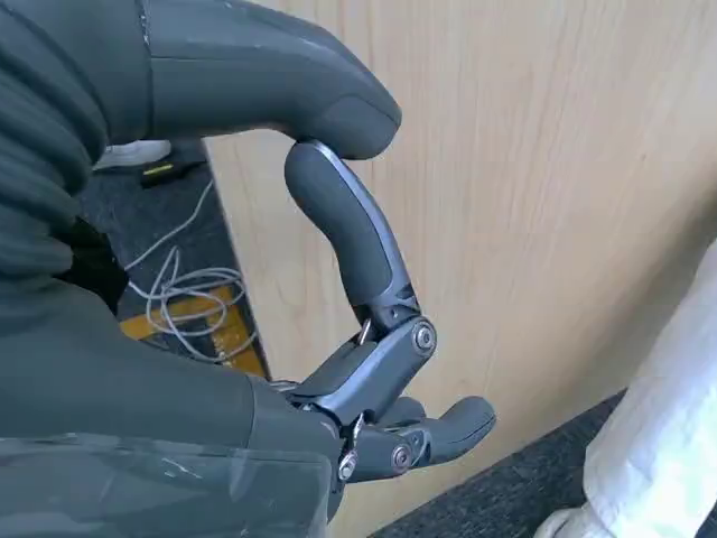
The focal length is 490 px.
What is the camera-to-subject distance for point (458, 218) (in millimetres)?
327

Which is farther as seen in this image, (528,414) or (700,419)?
(528,414)

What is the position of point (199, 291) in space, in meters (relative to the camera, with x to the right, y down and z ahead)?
(-0.273, 0.040, 0.873)

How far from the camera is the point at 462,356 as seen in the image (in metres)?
0.440

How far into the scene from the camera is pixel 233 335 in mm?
816

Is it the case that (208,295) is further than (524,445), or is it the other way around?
(208,295)

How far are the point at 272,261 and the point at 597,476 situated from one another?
377 mm

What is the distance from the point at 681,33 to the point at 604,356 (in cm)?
40.4

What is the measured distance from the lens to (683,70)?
1.069ft

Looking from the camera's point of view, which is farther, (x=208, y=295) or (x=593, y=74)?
(x=208, y=295)

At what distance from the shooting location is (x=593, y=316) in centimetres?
50.3

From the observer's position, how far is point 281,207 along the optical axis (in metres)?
0.264

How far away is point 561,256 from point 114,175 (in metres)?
1.046

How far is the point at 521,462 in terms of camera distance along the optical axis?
65.3cm

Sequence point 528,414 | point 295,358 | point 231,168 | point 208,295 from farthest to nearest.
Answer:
point 208,295, point 528,414, point 295,358, point 231,168

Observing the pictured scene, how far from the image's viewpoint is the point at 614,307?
1.674ft

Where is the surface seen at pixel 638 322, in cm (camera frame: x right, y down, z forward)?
(34.4, 6.6, 56.5)

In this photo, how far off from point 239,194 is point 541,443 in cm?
60.3

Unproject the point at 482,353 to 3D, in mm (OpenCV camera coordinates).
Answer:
(118, 81, 453)

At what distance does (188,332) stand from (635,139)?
2.297 feet

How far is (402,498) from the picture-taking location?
58.0 centimetres

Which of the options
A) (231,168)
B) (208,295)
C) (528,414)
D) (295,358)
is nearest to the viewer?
(231,168)
